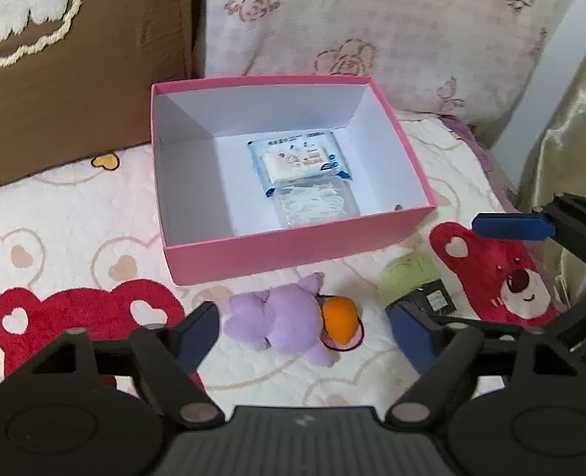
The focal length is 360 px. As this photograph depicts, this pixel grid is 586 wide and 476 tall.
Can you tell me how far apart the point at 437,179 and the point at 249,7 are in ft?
1.187

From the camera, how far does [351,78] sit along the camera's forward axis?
42.5cm

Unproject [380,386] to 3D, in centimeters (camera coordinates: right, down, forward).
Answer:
(9.7, 16.7, 37.0)

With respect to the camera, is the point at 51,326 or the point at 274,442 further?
the point at 51,326

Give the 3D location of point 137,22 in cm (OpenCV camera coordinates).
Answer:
(-16.4, -22.1, 30.1)

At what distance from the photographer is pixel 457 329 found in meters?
0.102

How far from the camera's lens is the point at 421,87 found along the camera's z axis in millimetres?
512

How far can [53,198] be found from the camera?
0.378 meters

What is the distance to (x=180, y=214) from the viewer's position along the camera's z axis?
0.412 metres

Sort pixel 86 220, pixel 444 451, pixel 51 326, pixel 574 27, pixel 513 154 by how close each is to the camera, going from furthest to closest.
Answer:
pixel 513 154 > pixel 574 27 > pixel 86 220 > pixel 51 326 > pixel 444 451

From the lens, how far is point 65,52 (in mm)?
284

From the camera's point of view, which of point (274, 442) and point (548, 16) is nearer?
point (274, 442)

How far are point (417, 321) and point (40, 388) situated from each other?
11.5 centimetres

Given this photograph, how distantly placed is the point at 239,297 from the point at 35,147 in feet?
1.013

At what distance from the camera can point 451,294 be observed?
0.437 meters

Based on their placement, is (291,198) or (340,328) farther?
(291,198)

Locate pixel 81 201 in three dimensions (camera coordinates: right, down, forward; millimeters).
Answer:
(-259, -42, 387)

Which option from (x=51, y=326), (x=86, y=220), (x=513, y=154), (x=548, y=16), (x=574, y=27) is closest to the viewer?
(x=51, y=326)

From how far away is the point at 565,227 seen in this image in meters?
0.169

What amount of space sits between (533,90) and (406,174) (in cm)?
73.3

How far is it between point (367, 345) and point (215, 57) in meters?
0.390

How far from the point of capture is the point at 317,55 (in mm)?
427

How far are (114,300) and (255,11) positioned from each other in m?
0.357
